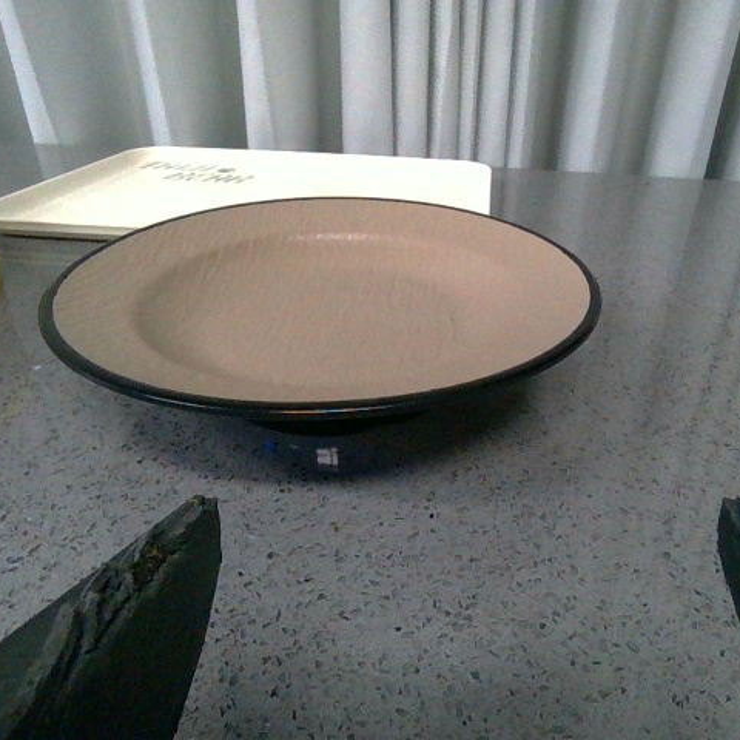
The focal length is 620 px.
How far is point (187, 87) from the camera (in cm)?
69.1
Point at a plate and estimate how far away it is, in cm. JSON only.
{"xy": [321, 295], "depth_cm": 31.0}
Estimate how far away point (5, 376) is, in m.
0.280
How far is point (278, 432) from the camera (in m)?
0.245
